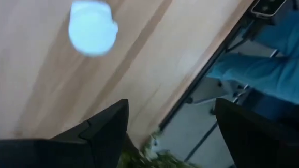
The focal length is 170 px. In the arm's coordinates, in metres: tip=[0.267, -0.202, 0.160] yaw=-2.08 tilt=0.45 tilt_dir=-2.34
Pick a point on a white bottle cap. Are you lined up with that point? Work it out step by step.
White bottle cap: at (93, 26)
Going straight down, the gripper lands at: (115, 44)
Offset right in the image ≈ -0.033 m
Offset up in the image ≈ 0.041 m
Image right, in the arm's axes = (cos(yaw), sin(yaw)) = (cos(-2.08), sin(-2.08)) = (-0.487, -0.873)
Image up, in the arm's axes = (-sin(yaw), cos(yaw)) = (0.873, -0.487)
Move = offset right × image right + offset up × image up = -0.033 × (-0.487, -0.873) + 0.041 × (0.873, -0.487) = (0.052, 0.009) m
New position = tip + move = (0.267, -0.202) + (0.052, 0.009) = (0.319, -0.193) m
Distance to move = √(0.052² + 0.009²) = 0.053 m
Lined up (within 0.02 m)? 0.053 ≥ 0.02, so no
